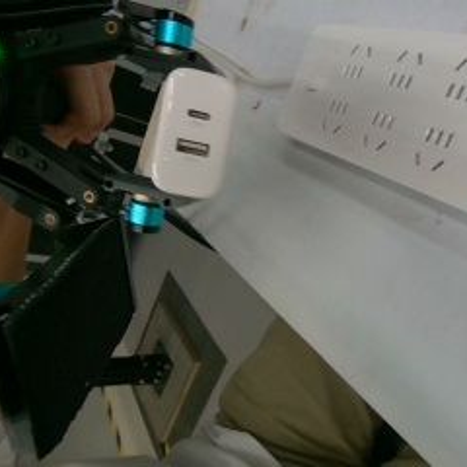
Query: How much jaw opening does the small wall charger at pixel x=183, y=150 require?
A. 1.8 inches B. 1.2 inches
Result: B
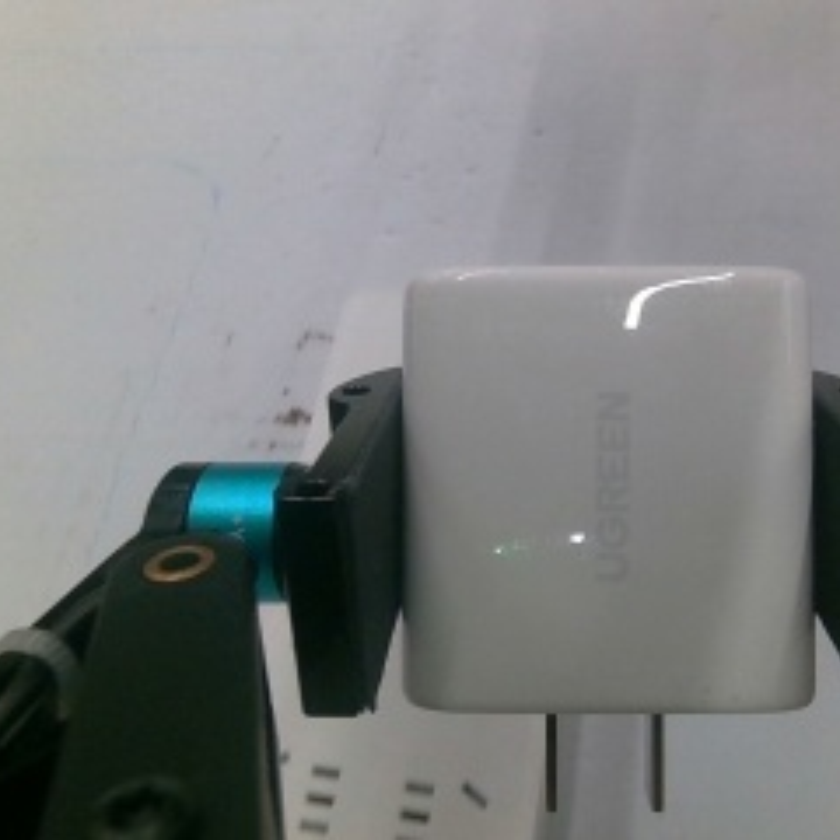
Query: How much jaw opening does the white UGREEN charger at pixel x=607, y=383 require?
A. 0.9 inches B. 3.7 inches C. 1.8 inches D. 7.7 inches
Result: C
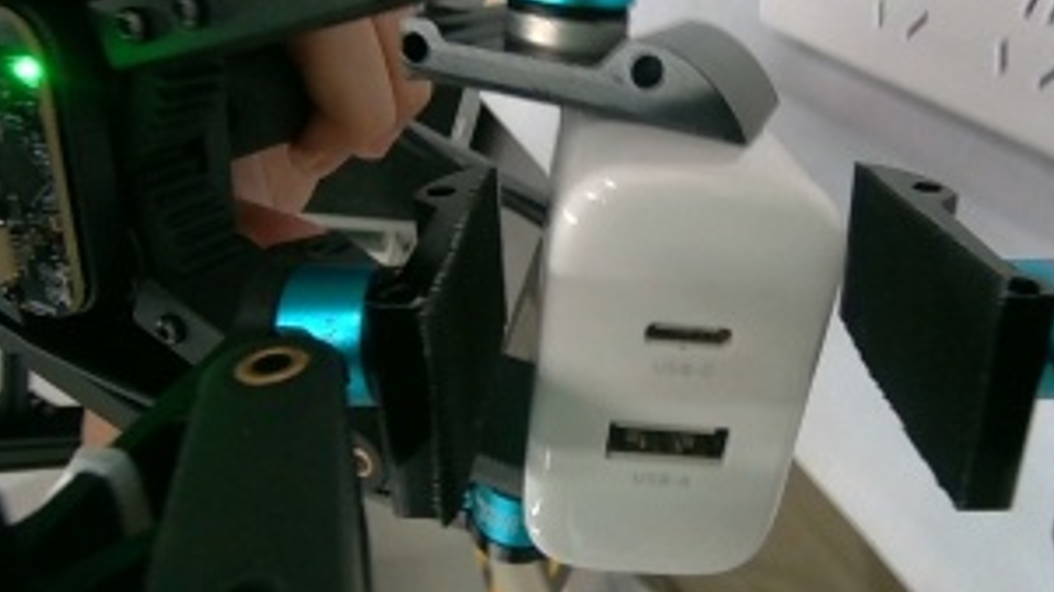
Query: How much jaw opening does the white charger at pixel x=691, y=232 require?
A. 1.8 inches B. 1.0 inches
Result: B
